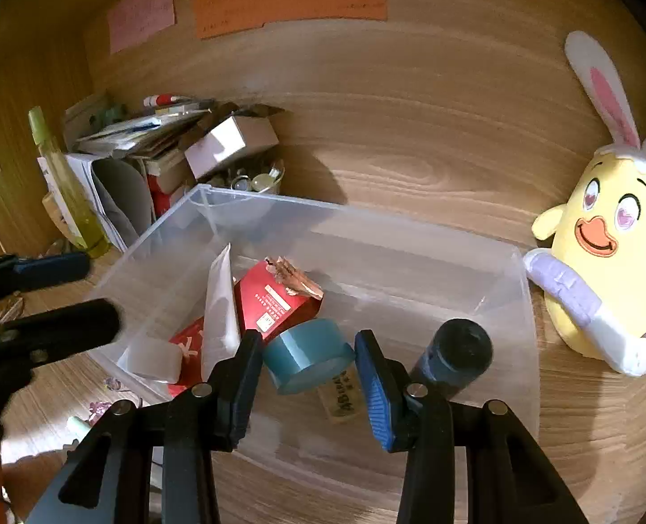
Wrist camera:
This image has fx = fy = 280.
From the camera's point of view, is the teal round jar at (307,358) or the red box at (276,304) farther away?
the red box
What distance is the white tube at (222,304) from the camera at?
189 millimetres
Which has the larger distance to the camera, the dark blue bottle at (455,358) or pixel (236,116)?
pixel (236,116)
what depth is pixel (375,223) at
182 millimetres
